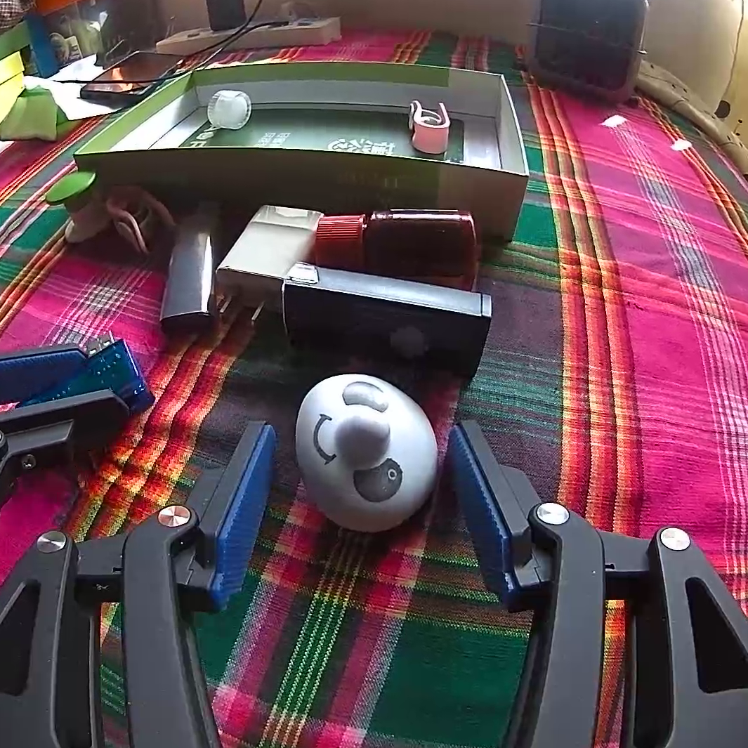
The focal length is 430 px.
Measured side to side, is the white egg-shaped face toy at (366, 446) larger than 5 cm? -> No.
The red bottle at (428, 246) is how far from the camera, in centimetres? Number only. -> 14.6
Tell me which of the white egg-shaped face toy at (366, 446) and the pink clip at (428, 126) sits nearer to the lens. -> white egg-shaped face toy
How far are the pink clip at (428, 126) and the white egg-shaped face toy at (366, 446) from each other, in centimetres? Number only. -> 19.2
